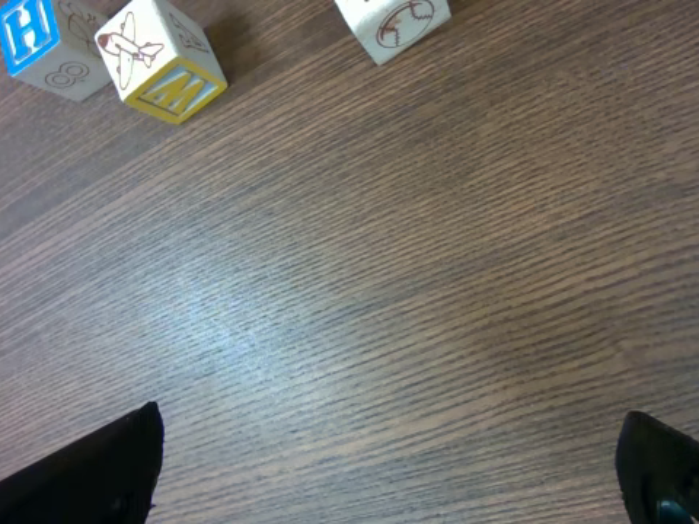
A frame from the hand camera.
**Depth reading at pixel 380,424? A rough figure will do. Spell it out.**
One hundred sixty-nine millimetres

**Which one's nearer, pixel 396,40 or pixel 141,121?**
Pixel 396,40

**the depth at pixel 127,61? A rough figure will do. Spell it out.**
One hundred eighty-one millimetres

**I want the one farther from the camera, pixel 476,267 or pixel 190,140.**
Pixel 190,140

